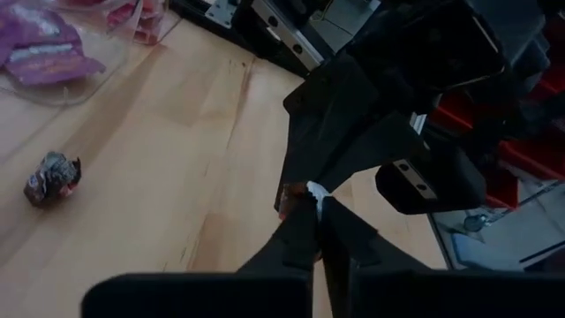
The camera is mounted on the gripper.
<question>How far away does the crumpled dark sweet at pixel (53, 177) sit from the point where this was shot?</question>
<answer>~20.6 cm</answer>
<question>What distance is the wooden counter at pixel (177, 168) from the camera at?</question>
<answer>~29.1 cm</answer>
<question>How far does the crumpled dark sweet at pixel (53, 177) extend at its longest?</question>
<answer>~4.0 cm</answer>
